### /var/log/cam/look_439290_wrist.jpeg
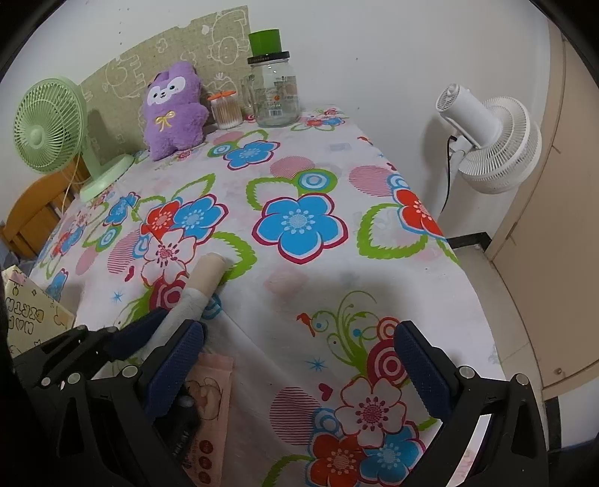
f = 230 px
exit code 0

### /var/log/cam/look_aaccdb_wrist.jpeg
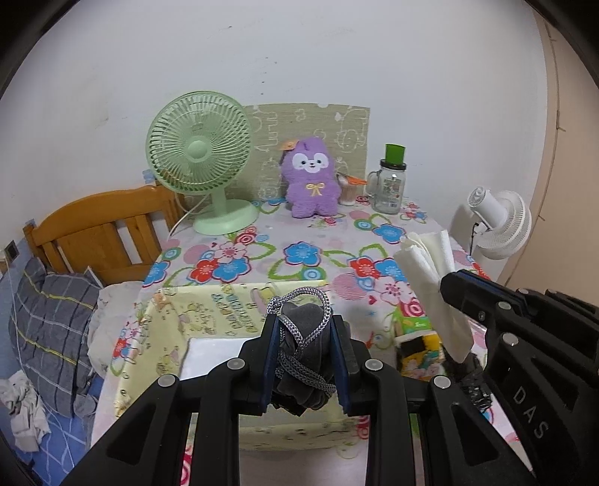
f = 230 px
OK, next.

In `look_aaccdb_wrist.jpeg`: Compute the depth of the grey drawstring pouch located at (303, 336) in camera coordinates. 10.8 cm
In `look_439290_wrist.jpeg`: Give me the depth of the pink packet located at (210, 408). 10.5 cm
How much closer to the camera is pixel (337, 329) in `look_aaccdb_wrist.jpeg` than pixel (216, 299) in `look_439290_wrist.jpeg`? 5.2 cm
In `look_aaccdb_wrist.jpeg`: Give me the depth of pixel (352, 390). 7.2 cm
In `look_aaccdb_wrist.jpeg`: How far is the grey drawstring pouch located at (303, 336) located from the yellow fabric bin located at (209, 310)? 17.1 cm
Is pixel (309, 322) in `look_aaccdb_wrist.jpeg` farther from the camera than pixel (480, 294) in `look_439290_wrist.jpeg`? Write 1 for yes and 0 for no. 0
